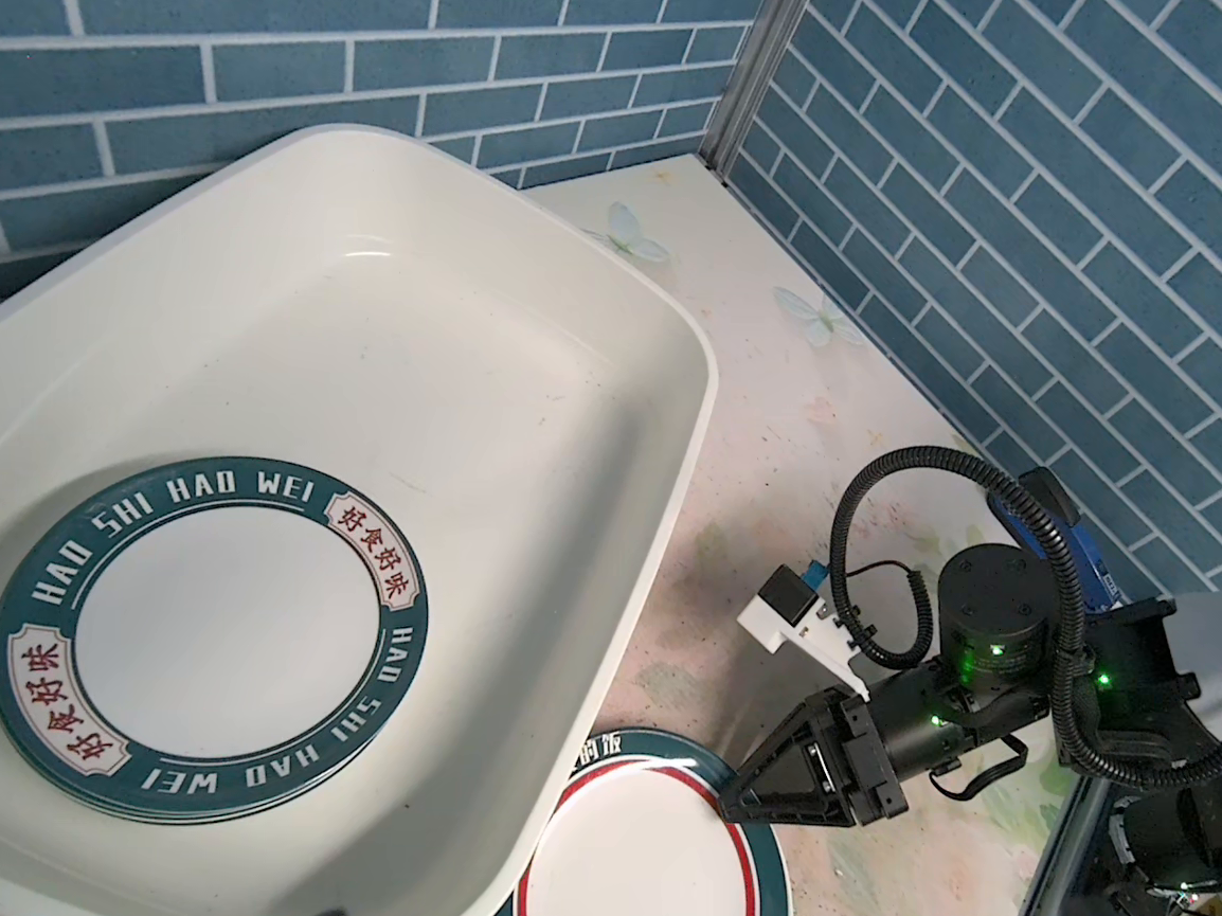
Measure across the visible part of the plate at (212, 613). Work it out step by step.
Physical size: about 18.0 cm
Edges: (154, 468), (263, 808)
Size in the image = sqrt((263 - 154)^2 + (808 - 468)^2) = 357 px
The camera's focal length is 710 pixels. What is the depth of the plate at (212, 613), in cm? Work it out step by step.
Depth = focal length * physical size / size in the image = 710 * 18.0 / 357 = 35.8 cm
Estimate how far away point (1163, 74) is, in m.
0.615
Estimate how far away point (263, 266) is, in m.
0.471
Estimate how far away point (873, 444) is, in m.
0.713
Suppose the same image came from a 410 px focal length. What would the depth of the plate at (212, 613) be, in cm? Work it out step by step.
Depth = focal length * physical size / size in the image = 410 * 18.0 / 357 = 20.7 cm
